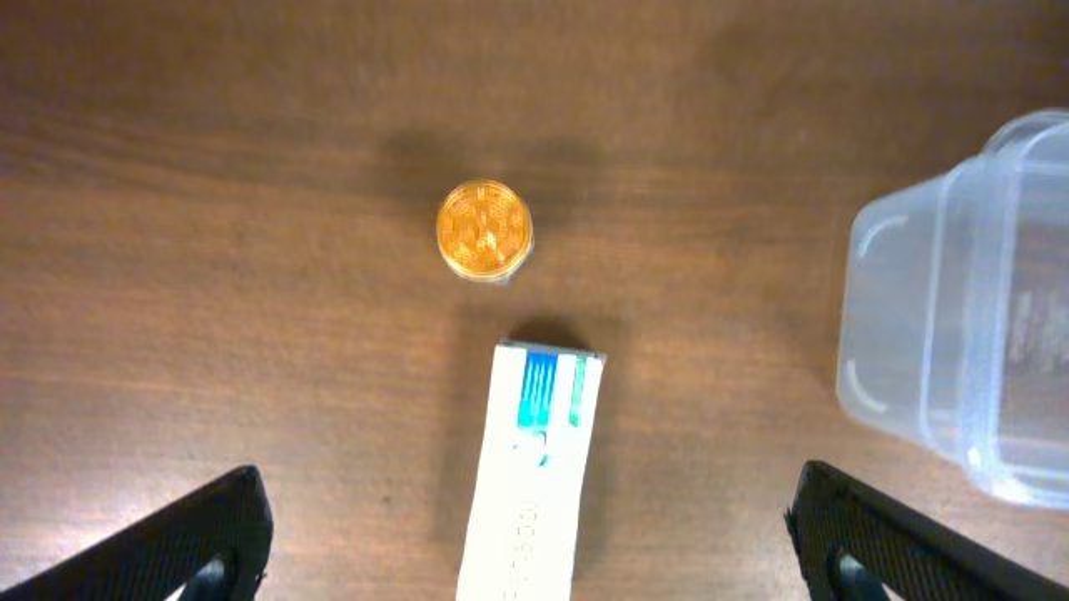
Could you work out how the white Panadol box near column 543, row 376 must move to reach the container near column 956, row 306, in terms of the camera's left/right, up/down and forward/back? Report lengths in m. Use signs: + is left and up and forward.
(-0.159, 0.031, -0.031)

Versus the container near column 956, row 306, is the gold-lidded small jar further right or further left in the image?
left

Vertically in the image, from the white Panadol box near column 543, row 376 to the gold-lidded small jar: up or down?
up

Does the width of the gold-lidded small jar exceed 0.08 m?
No

